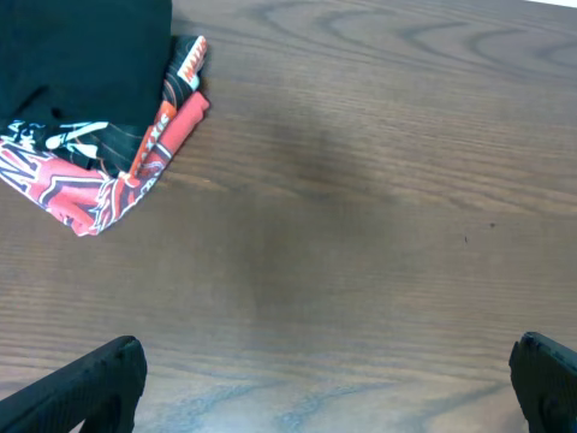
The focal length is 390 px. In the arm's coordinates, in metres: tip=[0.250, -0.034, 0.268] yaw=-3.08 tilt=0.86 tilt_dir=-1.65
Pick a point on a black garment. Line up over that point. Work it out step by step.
Black garment: pixel (53, 61)
Where the gripper would land: (279, 372)
Gap right in the image ≈ -0.199 m
Gap up in the image ≈ 0.229 m
Image right, in the arm's axes = (cos(yaw), sin(yaw)) = (cos(-3.08), sin(-3.08)) = (-0.998, -0.062)
Image up, in the arm's axes = (-sin(yaw), cos(yaw)) = (0.062, -0.998)
Move = gap right × image right + gap up × image up = -0.199 × (-0.998, -0.062) + 0.229 × (0.062, -0.998) = (0.213, -0.216) m
New position = tip + move = (0.250, -0.034) + (0.213, -0.216) = (0.463, -0.250) m
Length of the move = √(0.213² + (-0.216)²) = 0.303 m
Lined up already (within 0.02 m)? 0.303 ≥ 0.02, so no
